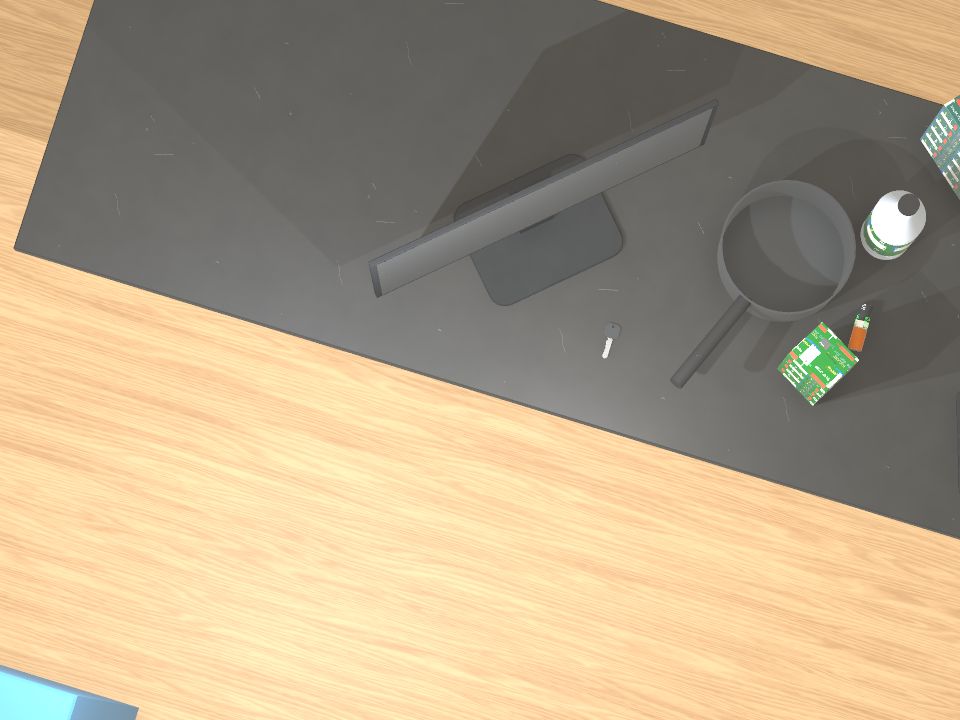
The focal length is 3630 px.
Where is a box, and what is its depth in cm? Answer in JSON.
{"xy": [817, 363], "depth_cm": 525.4}
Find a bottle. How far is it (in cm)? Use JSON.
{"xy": [893, 225], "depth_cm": 525.3}
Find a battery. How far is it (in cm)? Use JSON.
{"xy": [860, 327], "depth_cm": 543.7}
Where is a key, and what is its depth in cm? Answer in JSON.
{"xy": [610, 336], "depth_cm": 545.2}
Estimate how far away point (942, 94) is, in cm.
624.4
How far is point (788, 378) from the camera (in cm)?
543.1
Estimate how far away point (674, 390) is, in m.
5.447
